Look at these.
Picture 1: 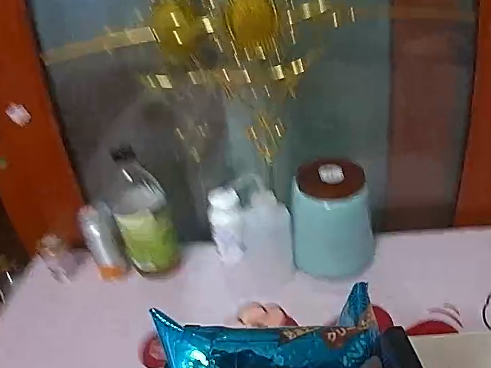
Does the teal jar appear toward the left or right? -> right
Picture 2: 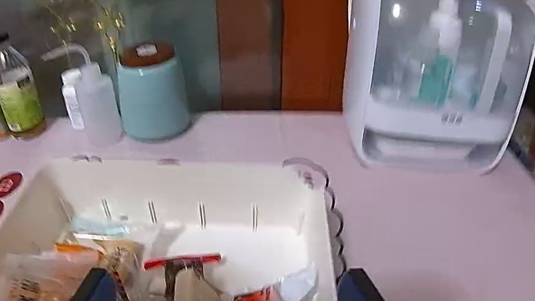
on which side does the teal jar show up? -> left
